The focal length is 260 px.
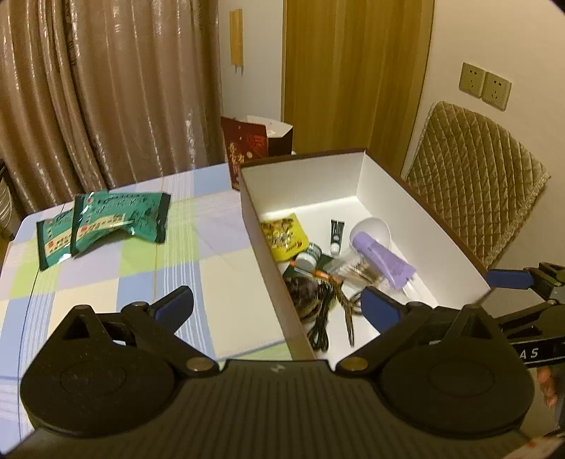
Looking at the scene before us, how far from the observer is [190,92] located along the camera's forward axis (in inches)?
45.98

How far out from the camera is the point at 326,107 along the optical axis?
0.632 meters

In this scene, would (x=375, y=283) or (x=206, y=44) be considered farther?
(x=206, y=44)

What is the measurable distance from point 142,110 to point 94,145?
0.321m

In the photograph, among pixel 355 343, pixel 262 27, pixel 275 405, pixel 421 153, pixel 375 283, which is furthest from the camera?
pixel 421 153

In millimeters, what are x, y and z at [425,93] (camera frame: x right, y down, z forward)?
(492, -437, 696)

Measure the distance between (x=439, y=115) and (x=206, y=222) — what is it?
2.316 feet

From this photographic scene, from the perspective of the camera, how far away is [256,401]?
47 millimetres

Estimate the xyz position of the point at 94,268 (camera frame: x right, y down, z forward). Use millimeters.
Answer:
(-330, 78, 387)

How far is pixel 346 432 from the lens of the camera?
0.038 metres

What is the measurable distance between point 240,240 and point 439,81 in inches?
30.27

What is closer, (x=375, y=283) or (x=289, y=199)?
(x=375, y=283)

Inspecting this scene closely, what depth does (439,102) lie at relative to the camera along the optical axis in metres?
0.620

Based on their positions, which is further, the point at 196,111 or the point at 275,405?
the point at 196,111

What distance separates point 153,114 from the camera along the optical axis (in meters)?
1.185

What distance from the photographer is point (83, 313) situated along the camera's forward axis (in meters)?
0.073

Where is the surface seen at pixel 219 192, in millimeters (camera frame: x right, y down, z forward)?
(-124, -69, 550)

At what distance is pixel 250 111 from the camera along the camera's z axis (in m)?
0.839

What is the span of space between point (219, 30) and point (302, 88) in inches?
31.13

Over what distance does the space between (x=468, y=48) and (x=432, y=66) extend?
16.0 cm

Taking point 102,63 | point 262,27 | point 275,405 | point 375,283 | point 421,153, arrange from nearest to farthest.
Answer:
point 275,405 < point 375,283 < point 262,27 < point 421,153 < point 102,63

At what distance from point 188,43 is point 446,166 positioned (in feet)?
3.953

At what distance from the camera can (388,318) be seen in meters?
0.100
